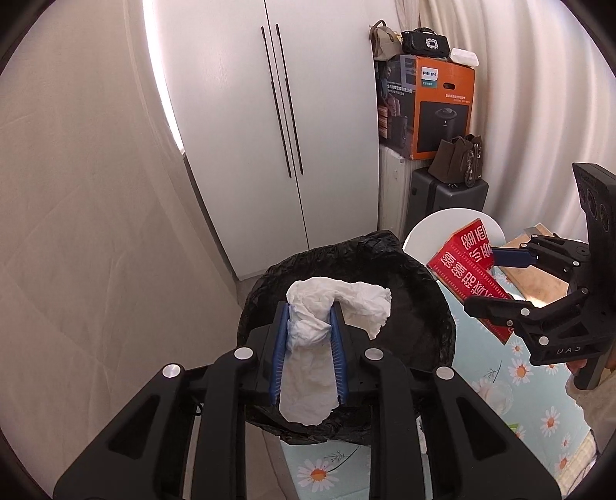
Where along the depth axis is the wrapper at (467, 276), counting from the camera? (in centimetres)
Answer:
Somewhere near 14.4 cm.
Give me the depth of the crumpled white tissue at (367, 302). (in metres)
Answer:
0.131 m, roughly.
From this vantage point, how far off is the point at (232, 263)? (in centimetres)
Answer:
About 141.1 cm from the camera.
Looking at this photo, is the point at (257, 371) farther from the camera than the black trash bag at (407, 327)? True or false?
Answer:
False.
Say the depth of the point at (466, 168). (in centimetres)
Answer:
The point at (466, 168) sits about 85.7 cm away.
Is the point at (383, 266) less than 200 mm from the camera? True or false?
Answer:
False.
